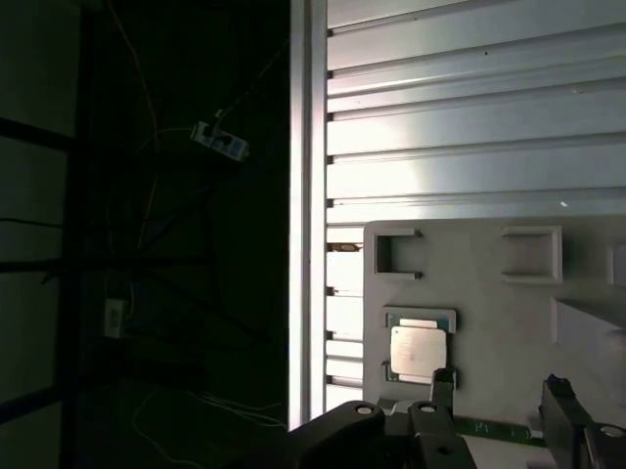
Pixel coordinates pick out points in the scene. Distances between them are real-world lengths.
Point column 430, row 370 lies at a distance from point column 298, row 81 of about 26cm.
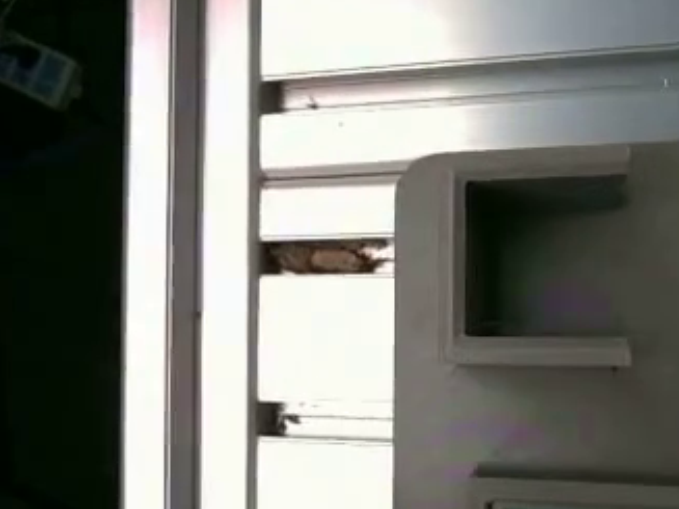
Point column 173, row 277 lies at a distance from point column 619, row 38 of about 11cm.
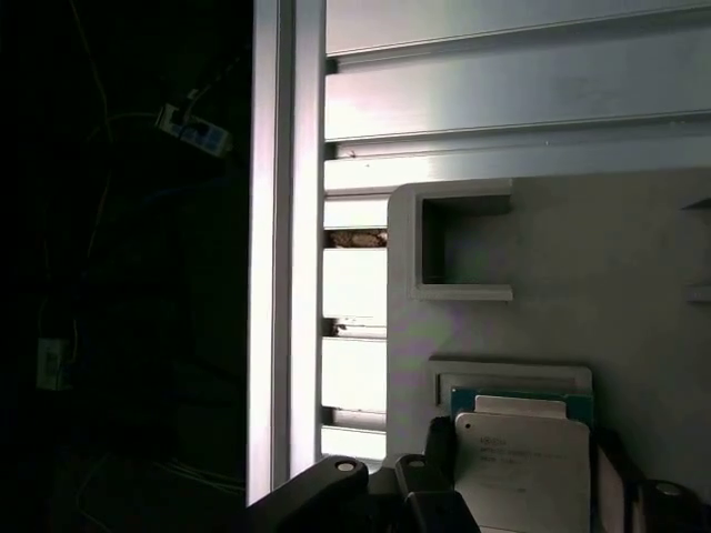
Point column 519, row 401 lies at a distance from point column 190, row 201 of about 117cm.
